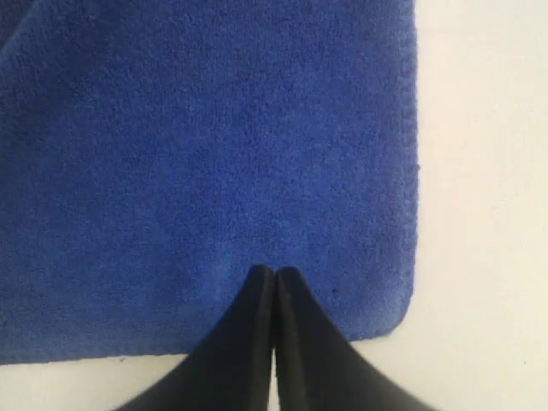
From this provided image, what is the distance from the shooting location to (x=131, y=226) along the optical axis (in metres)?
0.15

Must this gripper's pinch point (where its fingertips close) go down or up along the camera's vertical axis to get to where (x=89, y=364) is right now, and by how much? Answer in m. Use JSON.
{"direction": "down", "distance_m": 0.034}

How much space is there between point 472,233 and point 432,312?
0.108 feet

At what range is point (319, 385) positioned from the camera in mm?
65

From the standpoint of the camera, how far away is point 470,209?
0.15 meters

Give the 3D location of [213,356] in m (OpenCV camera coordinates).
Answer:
(-0.010, 0.029, 0.073)

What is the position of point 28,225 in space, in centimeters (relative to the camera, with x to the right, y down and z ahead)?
(-8.5, 1.3, 14.8)

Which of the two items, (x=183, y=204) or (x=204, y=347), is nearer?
(x=204, y=347)

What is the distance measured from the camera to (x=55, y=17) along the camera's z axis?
132 millimetres

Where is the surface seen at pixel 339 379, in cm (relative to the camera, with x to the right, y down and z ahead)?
(1.0, 3.0, 6.7)

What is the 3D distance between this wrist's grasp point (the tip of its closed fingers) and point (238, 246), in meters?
0.03

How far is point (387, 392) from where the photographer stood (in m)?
0.06

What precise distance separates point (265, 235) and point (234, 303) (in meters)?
0.06

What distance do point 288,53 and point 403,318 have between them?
10.3 centimetres

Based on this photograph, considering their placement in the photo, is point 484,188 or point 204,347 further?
point 484,188

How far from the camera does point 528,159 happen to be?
0.480 ft

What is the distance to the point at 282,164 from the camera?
0.14 metres

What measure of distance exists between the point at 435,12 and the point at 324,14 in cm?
3.5

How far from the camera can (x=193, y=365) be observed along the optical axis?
0.07 metres

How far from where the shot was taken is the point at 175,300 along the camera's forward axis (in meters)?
0.15

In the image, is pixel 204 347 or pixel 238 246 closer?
pixel 204 347

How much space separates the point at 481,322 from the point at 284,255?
3.08 inches

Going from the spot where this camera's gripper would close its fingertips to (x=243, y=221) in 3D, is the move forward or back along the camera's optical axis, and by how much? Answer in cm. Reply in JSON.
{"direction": "forward", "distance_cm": 2.8}

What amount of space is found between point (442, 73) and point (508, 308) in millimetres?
90

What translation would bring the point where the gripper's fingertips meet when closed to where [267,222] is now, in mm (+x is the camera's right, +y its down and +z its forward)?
(-1, -20, 28)
